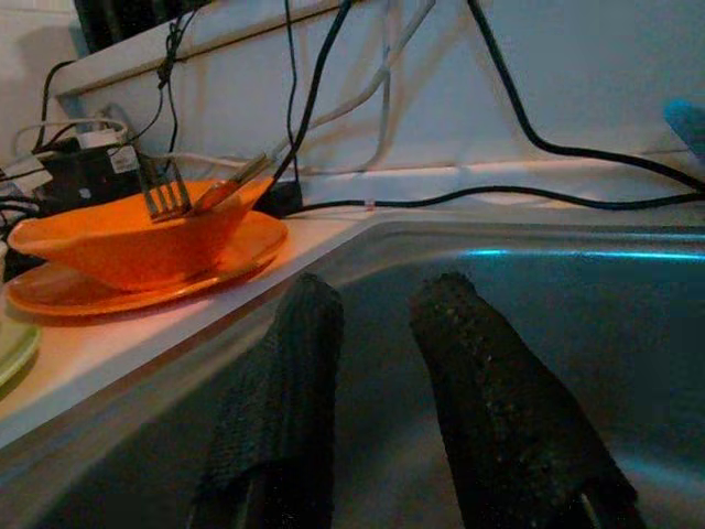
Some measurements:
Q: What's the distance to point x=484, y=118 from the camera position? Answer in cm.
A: ~38.2 cm
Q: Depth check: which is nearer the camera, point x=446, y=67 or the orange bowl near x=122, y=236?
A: The orange bowl near x=122, y=236
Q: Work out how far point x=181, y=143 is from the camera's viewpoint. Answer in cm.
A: ~62.1 cm
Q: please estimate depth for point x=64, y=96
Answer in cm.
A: ~72.8 cm
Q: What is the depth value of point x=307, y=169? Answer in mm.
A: ~512 mm
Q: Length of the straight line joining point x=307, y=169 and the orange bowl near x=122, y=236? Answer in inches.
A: ~10.6 in
